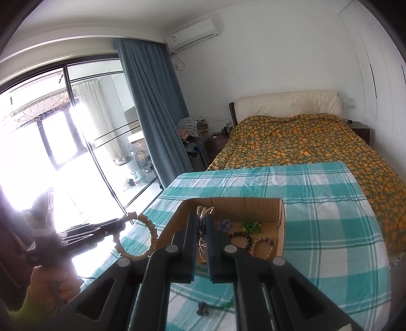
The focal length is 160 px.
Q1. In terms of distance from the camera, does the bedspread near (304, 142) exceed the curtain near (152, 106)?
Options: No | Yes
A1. No

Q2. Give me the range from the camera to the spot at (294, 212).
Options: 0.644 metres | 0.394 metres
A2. 0.394 metres

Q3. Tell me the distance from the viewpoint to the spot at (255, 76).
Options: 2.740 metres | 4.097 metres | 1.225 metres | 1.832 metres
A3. 1.832 metres

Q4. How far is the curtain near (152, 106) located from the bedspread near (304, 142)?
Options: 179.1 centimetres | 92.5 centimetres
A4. 179.1 centimetres

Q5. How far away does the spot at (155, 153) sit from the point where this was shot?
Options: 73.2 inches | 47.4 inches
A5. 73.2 inches

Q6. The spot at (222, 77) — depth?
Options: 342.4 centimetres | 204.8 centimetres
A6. 204.8 centimetres

